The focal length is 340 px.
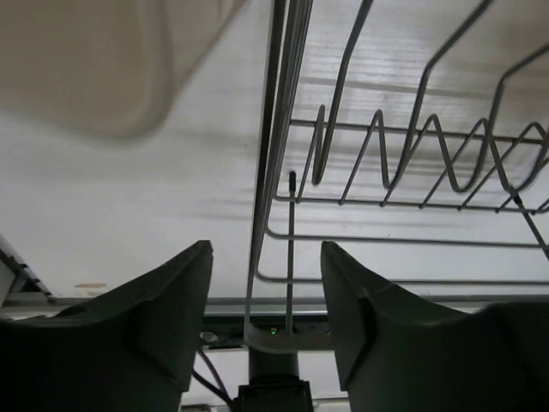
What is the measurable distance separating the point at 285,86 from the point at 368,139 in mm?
64

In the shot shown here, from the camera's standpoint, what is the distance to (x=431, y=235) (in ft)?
1.00

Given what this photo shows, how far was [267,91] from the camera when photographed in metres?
0.19

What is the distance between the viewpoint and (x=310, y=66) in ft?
0.59

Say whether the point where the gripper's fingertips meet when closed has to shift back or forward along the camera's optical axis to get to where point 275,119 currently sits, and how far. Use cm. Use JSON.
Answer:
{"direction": "forward", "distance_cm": 5.0}

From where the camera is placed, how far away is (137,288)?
9.1 cm

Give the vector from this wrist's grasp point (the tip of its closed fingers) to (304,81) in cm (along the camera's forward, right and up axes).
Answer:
(3.5, 2.1, 8.8)

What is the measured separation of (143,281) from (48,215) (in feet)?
0.71

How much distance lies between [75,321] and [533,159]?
287 mm

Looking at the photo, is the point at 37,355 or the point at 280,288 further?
the point at 280,288

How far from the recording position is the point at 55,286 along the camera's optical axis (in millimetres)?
341

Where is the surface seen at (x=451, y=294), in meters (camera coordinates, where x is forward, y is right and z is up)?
(0.401, 0.210, -0.101)

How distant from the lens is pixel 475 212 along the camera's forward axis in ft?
0.93

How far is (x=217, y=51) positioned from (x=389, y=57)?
0.294 ft

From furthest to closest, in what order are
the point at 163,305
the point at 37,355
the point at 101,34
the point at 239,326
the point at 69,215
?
1. the point at 239,326
2. the point at 69,215
3. the point at 101,34
4. the point at 163,305
5. the point at 37,355

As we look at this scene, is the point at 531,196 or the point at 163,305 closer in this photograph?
the point at 163,305

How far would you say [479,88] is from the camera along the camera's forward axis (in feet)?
0.62

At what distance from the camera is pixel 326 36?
0.17 meters

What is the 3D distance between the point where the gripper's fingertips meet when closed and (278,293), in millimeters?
238

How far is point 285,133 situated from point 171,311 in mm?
140

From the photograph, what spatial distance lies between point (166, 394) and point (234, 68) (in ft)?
0.50

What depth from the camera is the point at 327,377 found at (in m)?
0.61

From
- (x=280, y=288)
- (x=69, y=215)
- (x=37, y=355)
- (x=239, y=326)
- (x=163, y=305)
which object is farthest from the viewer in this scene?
(x=239, y=326)

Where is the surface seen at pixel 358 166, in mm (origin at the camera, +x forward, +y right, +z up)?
(235, 57, 31)

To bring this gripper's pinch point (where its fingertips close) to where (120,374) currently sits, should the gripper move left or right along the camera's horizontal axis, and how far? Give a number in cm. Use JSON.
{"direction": "left", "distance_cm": 2.6}

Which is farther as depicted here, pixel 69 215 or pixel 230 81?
pixel 69 215

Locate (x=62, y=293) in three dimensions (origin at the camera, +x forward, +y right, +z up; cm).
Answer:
(35.2, -22.7, -8.7)
